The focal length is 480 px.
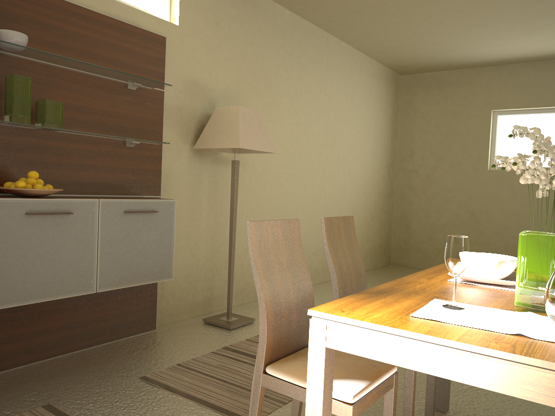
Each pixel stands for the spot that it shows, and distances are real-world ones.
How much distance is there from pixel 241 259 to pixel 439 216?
3.81m

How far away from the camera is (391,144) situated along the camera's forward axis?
24.3 ft

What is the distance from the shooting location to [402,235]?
24.8 feet

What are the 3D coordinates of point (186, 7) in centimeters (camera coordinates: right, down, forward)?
(-73, -161, 385)

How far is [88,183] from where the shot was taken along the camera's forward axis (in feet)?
10.5

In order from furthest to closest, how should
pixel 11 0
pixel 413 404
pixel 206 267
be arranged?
pixel 206 267 > pixel 11 0 > pixel 413 404

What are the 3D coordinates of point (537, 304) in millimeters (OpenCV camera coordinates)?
(852, 316, 1572)

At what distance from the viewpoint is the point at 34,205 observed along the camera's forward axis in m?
2.56

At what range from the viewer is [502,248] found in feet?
22.0

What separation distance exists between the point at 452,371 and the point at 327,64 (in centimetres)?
495

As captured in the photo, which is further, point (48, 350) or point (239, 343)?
point (239, 343)

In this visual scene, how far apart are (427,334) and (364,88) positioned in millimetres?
5684

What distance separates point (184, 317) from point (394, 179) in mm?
4639

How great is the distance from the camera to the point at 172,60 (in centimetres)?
376

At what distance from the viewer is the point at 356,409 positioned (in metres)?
1.61

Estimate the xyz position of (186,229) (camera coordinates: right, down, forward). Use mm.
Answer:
(-760, 183, 3998)

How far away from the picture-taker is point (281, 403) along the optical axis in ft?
8.40

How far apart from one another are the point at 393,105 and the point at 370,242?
2.16 meters

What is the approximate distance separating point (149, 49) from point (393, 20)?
9.37ft

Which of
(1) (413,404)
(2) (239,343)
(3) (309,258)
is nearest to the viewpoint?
(1) (413,404)

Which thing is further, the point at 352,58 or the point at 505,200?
the point at 505,200

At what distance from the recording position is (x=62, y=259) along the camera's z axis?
271 centimetres

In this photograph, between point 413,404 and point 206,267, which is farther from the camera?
point 206,267
